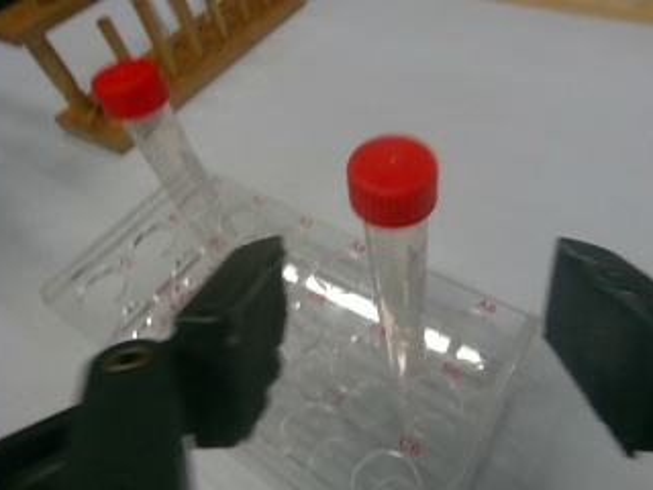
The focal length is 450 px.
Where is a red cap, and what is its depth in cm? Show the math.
Location: (392, 162)
Endpoints: (392, 135), (392, 227)
Apparent size = 227 − 135 = 92 px
Physical size ≈ 2.2 cm
Depth = focal length × physical size / apparent size = 450 × 2.2 / 92 = 10.8 cm
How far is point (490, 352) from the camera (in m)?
0.129
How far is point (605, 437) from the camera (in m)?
0.176
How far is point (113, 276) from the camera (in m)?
0.160
